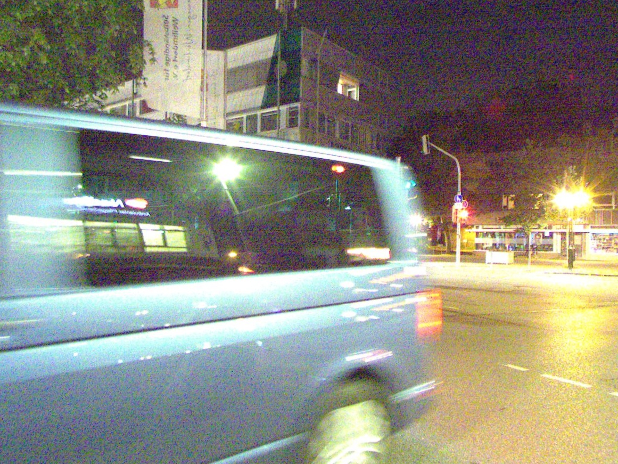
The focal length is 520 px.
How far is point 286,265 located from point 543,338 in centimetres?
675

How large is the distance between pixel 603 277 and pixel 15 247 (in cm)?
2380

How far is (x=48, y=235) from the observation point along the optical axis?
1.93m

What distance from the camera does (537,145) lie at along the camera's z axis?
151 ft

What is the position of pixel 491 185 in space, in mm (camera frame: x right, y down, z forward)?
(15653, -3872, 48073)

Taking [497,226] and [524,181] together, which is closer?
[524,181]

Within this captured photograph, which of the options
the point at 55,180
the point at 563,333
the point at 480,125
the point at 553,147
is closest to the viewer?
the point at 55,180

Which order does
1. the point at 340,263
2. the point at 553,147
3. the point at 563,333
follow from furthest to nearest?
the point at 553,147 → the point at 563,333 → the point at 340,263

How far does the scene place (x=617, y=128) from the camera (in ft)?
145

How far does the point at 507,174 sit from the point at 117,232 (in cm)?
4877

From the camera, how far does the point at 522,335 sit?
8300 mm

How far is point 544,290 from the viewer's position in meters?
16.2

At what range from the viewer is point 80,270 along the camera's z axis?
2.02 metres

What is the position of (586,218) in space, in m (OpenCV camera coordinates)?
(25.25, -1.16, 51.82)

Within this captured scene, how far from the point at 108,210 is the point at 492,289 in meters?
15.3

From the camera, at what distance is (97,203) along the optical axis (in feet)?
6.68

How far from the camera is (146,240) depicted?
2.04 meters

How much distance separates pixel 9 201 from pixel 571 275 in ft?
78.0

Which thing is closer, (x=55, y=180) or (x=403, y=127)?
(x=55, y=180)

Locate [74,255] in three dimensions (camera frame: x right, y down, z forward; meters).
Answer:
(-0.96, 0.09, 2.04)

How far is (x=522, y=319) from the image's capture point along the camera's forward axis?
10.1 meters

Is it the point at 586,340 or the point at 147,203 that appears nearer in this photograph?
the point at 147,203

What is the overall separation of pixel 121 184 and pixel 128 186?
0.03 m
